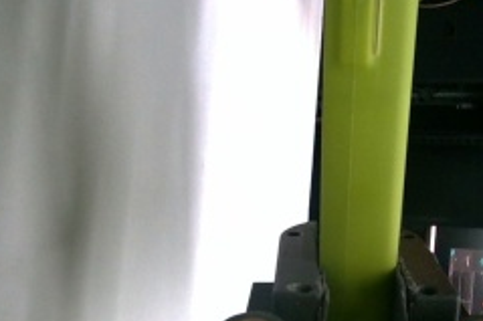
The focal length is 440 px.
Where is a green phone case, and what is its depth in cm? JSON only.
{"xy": [370, 9], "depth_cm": 6.9}
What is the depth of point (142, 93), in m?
0.164
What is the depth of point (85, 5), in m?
0.132
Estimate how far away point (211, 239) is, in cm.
23.1
